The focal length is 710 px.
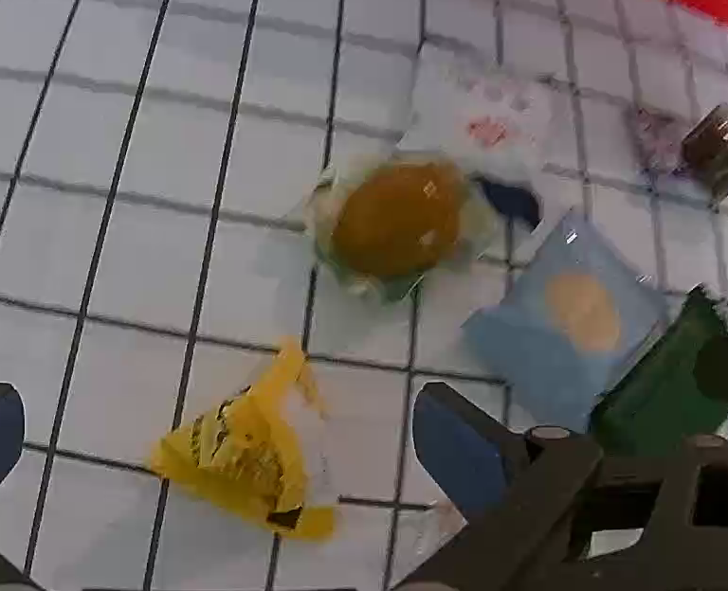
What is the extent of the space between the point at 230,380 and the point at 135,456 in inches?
1.62

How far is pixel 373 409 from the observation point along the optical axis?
0.800ft

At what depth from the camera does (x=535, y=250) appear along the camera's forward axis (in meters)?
0.281

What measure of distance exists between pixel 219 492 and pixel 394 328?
85mm

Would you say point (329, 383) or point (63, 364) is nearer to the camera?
point (63, 364)

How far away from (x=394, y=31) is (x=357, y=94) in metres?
0.042

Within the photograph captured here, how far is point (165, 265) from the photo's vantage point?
24.1cm

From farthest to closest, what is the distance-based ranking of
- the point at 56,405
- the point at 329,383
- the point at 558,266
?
the point at 558,266, the point at 329,383, the point at 56,405

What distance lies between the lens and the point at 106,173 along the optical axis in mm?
247

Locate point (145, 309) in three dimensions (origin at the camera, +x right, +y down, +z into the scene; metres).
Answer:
(-0.074, 0.005, 0.235)

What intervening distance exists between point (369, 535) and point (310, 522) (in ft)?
0.071

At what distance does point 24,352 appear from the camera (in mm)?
219

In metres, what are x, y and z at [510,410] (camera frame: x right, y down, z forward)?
(0.055, 0.042, 0.256)

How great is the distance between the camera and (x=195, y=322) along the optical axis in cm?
23.8

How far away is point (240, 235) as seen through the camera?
0.253 metres

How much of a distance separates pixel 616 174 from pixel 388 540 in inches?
7.37

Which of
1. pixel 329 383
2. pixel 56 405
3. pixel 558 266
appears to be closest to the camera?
pixel 56 405

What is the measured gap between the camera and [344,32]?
295mm

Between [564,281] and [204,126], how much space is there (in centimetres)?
15.1

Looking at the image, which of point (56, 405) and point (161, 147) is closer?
point (56, 405)

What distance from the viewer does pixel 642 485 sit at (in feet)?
0.294

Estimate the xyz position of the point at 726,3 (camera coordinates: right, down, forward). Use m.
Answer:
(0.222, -0.160, 0.353)
